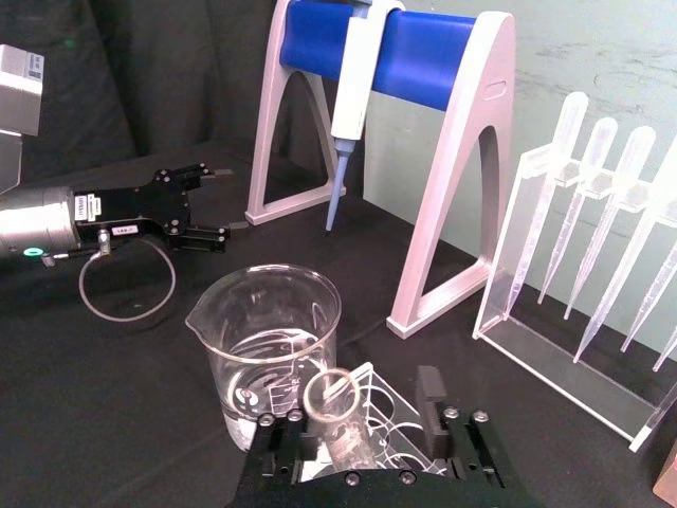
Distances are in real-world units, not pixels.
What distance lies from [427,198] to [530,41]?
47.0cm

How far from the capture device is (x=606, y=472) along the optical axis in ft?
0.99

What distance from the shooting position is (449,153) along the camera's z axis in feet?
1.08

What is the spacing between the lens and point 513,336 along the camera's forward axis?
402 millimetres

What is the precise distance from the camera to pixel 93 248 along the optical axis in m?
0.39

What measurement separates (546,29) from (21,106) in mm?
679

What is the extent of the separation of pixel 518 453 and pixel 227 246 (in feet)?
1.29

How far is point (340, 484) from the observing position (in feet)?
0.32

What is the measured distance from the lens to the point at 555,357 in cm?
38.3

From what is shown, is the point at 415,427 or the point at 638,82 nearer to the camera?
the point at 415,427

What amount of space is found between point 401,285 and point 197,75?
0.62 m

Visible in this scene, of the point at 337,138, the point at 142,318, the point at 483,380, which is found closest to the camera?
the point at 483,380

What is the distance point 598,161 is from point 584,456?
0.22 metres

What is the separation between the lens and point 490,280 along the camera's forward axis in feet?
1.22

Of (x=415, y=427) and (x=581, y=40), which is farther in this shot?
(x=581, y=40)

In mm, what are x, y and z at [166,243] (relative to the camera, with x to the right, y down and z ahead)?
(-160, -10, 390)

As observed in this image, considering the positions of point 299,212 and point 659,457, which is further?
point 299,212

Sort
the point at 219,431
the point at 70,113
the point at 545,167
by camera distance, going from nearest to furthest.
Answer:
the point at 545,167 < the point at 219,431 < the point at 70,113

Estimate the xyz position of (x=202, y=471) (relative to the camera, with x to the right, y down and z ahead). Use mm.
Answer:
(-98, 157, 299)

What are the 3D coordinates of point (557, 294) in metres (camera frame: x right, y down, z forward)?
(0.380, 0.068, 0.713)

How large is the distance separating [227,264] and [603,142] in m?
0.40

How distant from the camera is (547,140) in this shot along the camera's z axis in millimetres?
688

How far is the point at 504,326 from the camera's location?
0.41 meters
